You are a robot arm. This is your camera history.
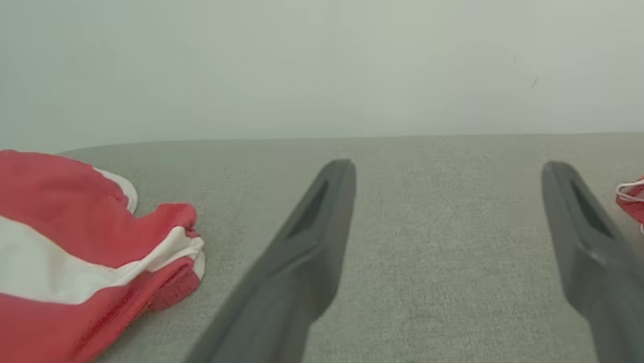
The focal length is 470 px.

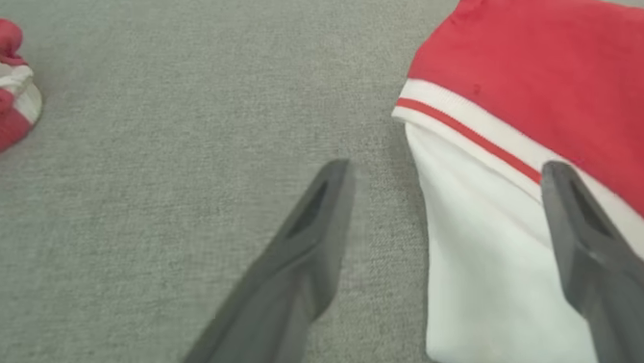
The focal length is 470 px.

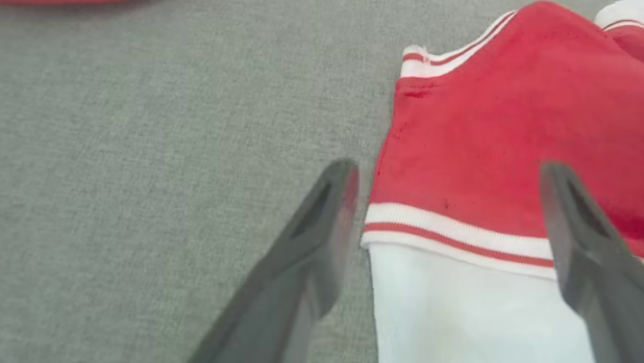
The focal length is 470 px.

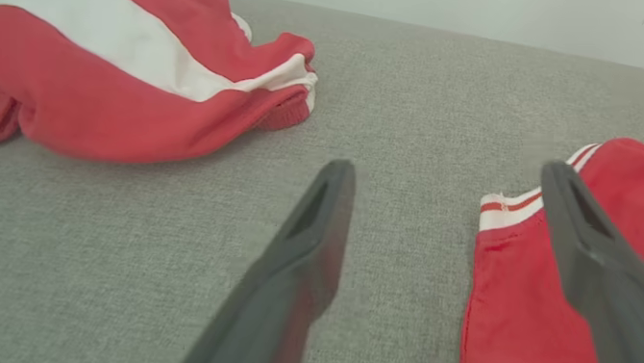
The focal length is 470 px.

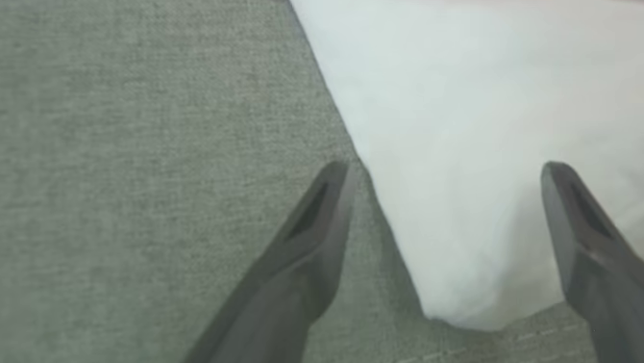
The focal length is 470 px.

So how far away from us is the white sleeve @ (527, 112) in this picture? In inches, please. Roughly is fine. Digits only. 5
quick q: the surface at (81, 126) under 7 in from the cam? yes
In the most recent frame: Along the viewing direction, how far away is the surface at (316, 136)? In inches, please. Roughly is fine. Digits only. 5
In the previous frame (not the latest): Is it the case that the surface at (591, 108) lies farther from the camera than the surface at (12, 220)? yes
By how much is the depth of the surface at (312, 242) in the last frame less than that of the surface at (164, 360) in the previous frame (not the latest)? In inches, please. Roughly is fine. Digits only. 4
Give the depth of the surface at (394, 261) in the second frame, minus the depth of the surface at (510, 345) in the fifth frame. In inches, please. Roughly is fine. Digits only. 2
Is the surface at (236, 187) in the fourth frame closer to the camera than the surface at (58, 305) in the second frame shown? no
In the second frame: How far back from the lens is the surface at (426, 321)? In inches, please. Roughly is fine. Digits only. 6
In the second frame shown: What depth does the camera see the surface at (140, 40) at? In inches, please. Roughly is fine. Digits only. 11
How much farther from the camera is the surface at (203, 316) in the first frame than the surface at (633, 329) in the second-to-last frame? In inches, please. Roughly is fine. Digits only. 9
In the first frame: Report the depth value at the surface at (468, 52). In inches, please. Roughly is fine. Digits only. 23
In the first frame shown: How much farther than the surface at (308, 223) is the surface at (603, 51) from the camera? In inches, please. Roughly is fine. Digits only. 19
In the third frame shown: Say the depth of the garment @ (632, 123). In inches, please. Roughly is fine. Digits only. 6
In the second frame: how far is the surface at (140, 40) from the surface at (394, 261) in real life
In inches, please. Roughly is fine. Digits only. 8
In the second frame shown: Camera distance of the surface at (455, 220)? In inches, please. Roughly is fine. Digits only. 6
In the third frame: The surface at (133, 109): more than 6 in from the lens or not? yes
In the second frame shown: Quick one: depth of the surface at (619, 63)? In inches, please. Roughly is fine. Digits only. 6
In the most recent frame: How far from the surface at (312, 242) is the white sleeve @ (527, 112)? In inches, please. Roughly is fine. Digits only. 3
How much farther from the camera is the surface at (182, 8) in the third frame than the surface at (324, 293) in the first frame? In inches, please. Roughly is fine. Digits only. 7
